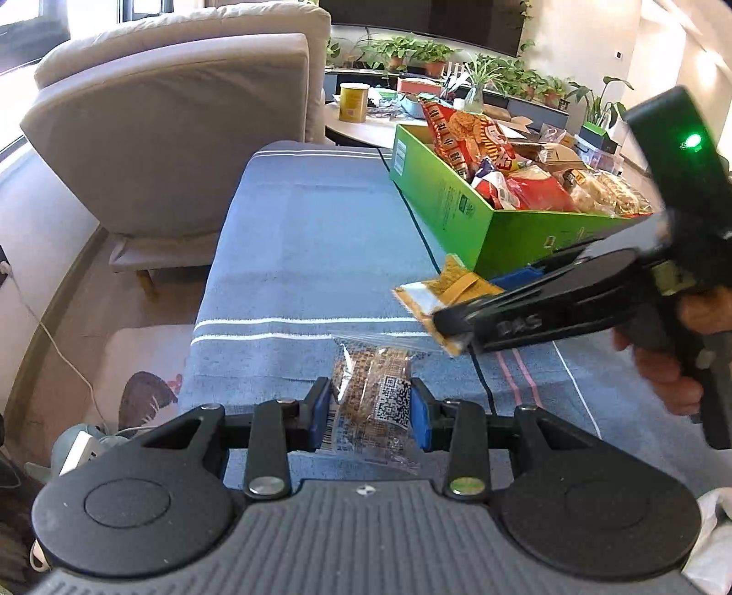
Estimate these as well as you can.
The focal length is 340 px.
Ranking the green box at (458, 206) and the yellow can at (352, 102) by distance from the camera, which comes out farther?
yellow can

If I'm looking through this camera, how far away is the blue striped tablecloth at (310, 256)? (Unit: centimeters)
26.5

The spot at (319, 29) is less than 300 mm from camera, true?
no

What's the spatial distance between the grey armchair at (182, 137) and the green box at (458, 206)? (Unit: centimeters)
48.9

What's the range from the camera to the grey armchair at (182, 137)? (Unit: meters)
0.473

